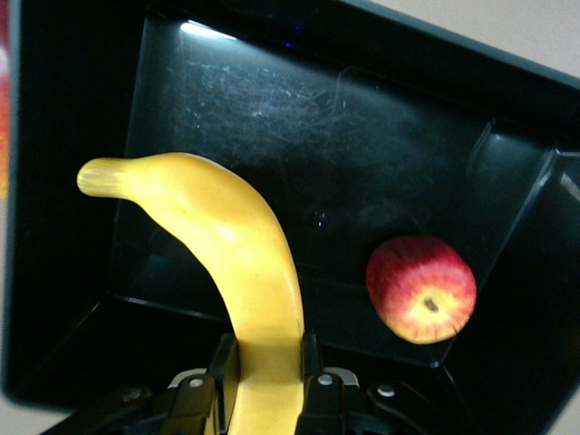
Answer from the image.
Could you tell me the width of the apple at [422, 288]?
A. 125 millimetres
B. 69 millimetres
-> B.
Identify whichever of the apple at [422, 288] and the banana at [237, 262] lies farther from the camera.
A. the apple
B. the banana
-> A.
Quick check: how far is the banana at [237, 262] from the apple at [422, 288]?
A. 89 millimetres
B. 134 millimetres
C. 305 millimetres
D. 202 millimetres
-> B.
